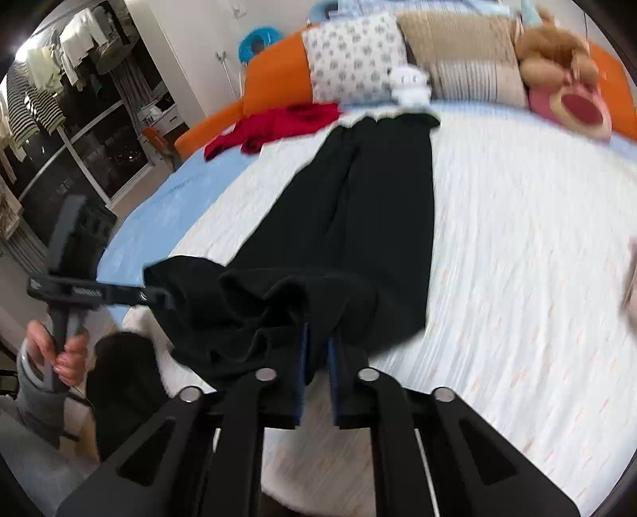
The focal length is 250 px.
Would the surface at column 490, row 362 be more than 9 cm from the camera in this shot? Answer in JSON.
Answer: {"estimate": true}
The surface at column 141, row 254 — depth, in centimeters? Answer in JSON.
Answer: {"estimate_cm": 54.7}
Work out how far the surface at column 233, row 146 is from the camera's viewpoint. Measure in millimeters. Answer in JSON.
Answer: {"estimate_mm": 837}
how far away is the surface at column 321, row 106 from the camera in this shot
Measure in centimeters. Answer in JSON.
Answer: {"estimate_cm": 71.6}
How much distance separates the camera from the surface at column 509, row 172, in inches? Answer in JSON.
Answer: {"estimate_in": 11.4}
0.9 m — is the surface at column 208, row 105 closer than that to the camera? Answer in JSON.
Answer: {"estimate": false}
